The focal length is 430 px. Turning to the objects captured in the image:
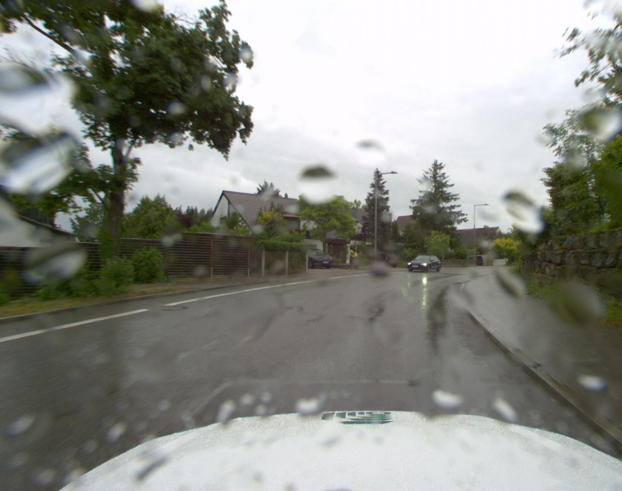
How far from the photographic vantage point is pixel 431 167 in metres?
57.7

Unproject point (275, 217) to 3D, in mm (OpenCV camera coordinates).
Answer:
(-2439, -1947, 31229)

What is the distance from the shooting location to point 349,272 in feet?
96.7

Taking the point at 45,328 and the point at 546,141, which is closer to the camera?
the point at 45,328

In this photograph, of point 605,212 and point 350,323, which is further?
point 605,212

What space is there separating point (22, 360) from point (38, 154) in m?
10.5

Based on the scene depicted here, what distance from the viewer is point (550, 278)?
12.3 metres

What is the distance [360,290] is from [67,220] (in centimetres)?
4270

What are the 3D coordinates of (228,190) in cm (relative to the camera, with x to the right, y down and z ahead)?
(-849, -564, 4617)

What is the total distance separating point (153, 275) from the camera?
58.9ft

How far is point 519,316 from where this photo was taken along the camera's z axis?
886 centimetres

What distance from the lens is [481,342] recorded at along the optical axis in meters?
6.94

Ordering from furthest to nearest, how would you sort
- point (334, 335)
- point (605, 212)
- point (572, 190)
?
point (572, 190)
point (605, 212)
point (334, 335)

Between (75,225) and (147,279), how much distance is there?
36.5 metres

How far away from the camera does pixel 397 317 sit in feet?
31.8

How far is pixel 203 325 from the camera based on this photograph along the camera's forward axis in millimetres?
8538

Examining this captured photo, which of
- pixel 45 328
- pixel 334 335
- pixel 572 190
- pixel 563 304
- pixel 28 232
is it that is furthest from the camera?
pixel 28 232

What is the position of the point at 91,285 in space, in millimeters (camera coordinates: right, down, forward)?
(-6057, 1104, 12585)

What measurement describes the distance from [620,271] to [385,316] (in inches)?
196

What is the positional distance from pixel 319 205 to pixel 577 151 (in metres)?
31.4

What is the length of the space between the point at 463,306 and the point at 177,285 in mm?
9979

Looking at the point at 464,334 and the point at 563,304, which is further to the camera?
the point at 563,304

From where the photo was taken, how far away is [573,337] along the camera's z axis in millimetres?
6429
